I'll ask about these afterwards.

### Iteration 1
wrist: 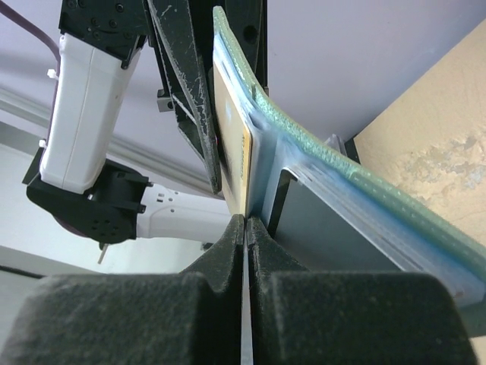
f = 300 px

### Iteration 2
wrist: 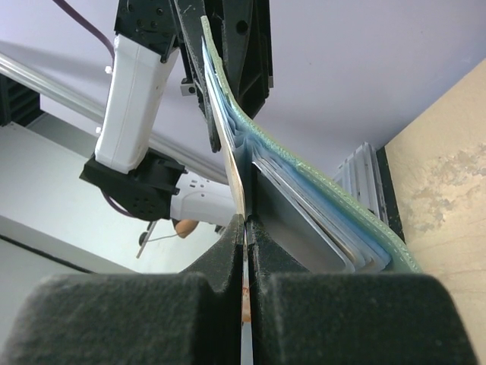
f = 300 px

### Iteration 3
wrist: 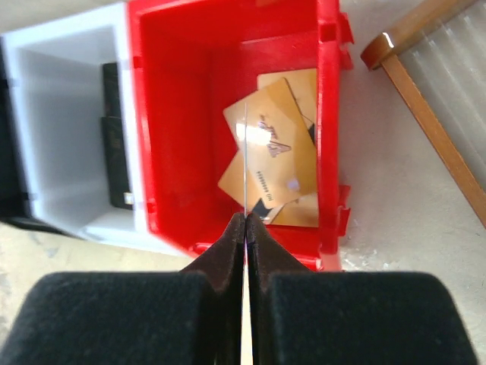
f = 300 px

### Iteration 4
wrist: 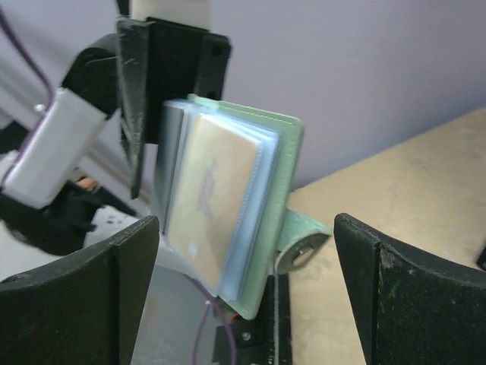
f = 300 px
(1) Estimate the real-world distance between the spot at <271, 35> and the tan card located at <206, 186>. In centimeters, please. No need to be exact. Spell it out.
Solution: forty-seven centimetres
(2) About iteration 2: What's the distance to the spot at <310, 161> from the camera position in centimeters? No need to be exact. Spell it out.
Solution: seventy-five centimetres
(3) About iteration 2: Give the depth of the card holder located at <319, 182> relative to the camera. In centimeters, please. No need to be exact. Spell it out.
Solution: eleven centimetres
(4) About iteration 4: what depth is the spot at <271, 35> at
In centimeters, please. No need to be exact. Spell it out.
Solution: fifty-five centimetres
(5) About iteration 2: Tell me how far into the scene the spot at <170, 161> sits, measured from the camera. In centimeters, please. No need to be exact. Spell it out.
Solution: forty-seven centimetres
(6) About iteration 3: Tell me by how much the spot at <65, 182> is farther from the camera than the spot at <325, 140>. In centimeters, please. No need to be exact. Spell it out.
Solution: twelve centimetres
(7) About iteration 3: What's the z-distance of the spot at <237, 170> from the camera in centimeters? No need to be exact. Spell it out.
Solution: twenty-four centimetres
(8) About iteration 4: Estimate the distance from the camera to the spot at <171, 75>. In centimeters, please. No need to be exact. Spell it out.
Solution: twenty-three centimetres
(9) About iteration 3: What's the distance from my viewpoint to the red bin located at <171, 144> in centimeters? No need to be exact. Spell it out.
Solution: twenty centimetres
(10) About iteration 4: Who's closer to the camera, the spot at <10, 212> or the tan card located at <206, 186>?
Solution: the tan card located at <206, 186>
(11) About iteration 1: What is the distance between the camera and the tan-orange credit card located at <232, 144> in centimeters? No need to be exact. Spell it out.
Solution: fourteen centimetres
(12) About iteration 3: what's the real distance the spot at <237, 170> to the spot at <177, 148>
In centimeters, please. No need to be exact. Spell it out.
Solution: five centimetres
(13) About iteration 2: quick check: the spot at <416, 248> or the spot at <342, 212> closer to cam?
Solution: the spot at <342, 212>
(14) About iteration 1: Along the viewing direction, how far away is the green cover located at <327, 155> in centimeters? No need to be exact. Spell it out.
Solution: ten centimetres
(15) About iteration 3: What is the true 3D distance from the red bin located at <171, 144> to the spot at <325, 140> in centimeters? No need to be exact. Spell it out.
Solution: eleven centimetres
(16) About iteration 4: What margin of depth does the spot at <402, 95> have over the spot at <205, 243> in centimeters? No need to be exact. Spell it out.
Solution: forty-three centimetres
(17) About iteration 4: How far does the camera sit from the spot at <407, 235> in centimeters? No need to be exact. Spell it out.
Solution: forty-nine centimetres
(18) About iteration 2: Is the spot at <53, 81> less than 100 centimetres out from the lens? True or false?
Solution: true
